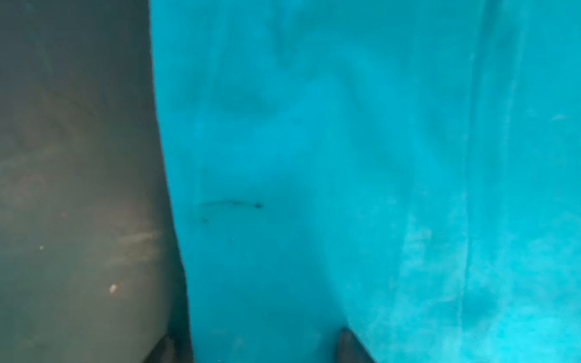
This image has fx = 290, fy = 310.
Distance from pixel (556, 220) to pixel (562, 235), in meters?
0.005 m.
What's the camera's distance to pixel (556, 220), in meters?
0.090 m.
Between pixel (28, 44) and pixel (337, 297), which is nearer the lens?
Pixel (28, 44).
